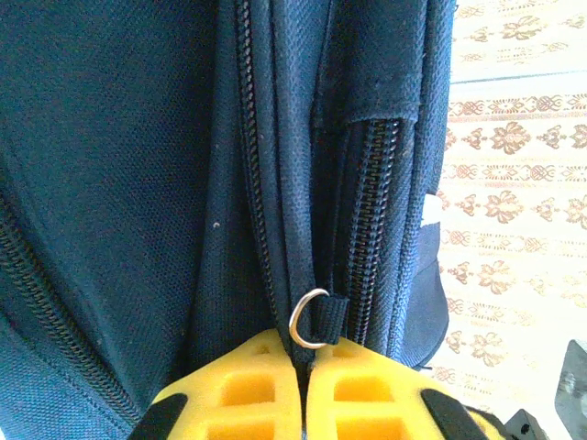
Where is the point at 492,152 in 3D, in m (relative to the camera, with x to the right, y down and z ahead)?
(0.401, -0.140, 0.728)

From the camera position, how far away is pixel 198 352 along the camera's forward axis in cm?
8.9

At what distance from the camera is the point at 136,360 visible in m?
0.089

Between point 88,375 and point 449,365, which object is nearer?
point 88,375

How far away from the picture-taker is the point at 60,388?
0.087 m

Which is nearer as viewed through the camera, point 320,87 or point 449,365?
point 320,87

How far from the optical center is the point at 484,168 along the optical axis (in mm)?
732

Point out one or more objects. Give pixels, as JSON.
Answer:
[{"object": "ring", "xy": [304, 317]}]

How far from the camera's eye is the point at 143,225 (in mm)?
84

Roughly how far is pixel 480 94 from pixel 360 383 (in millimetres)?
823

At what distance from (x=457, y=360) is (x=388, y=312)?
2.433ft

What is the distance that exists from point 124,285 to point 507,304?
2.482 ft

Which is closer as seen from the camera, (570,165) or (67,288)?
(67,288)

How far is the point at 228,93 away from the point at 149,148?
0.90 inches

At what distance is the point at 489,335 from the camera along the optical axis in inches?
27.12

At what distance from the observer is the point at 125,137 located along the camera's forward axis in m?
0.079

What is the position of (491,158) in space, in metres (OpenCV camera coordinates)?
(0.399, -0.128, 0.728)

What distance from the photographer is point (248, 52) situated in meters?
0.066
